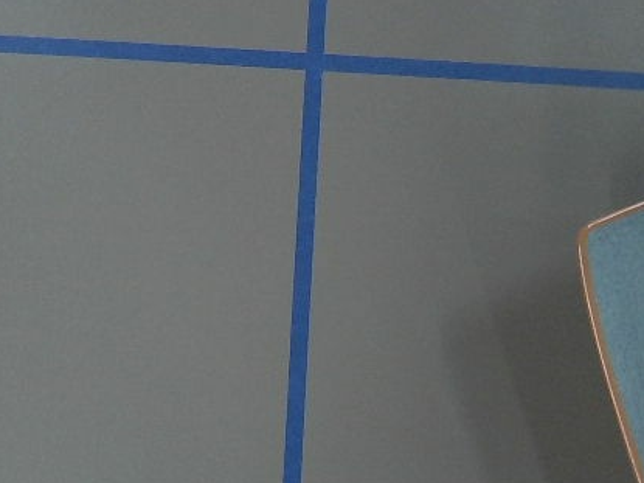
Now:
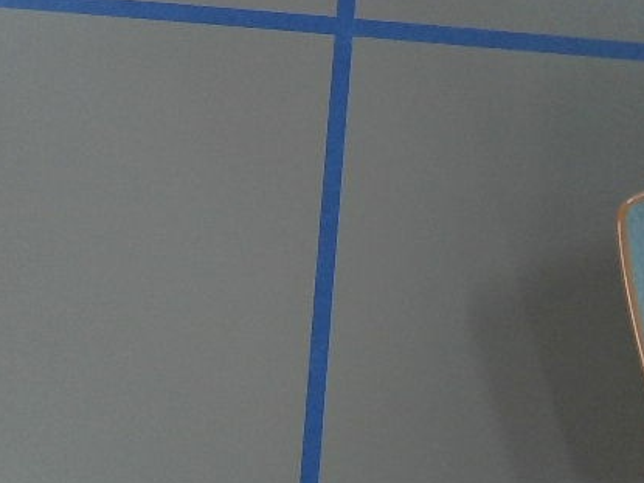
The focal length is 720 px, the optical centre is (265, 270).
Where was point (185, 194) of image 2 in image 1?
[164, 227]
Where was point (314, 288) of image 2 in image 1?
[291, 315]
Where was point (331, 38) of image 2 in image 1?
[302, 73]
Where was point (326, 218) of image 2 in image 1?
[302, 246]
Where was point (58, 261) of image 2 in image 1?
[42, 295]
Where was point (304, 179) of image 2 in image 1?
[280, 209]
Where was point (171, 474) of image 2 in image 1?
out of view
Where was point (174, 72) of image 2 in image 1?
[151, 109]
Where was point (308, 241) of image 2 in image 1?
[284, 269]
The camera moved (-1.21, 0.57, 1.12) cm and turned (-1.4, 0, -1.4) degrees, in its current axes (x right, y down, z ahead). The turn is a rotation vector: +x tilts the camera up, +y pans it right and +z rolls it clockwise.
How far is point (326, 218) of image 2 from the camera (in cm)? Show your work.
Same point in image 1: (302, 246)
Lens distortion: small
Without the rotation = (302, 246) rotated by (1.4, 0, 1.4) degrees = (303, 229)
Disparity in x = 303 - 326 = -23 px
Pixels from centre = 303 - 265 = 38 px
Depth = (focal length × move right - pixels from centre × move ahead) / disparity = (720 × (-1.21) - 38 × 1.12) / (-23) = (-871.2 - 42.56) / (-23) = -913.76 / (-23) = 39.7 cm
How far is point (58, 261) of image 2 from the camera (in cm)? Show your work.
Same point in image 1: (42, 295)
Lens distortion: small
Without the rotation = (42, 295) rotated by (1.4, 0, 1.4) degrees = (42, 272)
Disparity in x = 42 - 58 = -16 px
Pixels from centre = 42 - 265 = -223 px
Depth = (focal length × move right - pixels from centre × move ahead) / disparity = (720 × (-1.21) - (-223) × 1.12) / (-16) = (-871.2 - (-249.76)) / (-16) = -621.44 / (-16) = 38.8 cm
